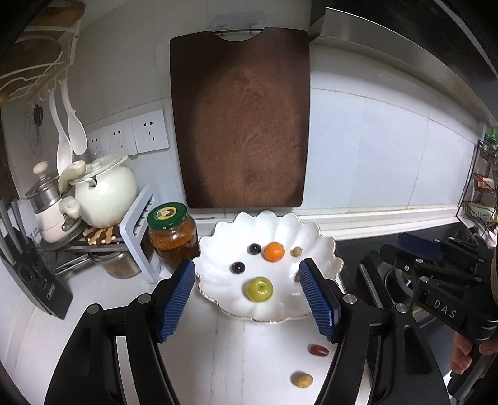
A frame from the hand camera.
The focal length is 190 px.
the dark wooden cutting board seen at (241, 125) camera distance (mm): 335
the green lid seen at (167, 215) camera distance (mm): 334
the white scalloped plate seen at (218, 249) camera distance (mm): 407
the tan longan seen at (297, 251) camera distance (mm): 407
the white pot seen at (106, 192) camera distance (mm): 291
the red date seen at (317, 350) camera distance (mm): 230
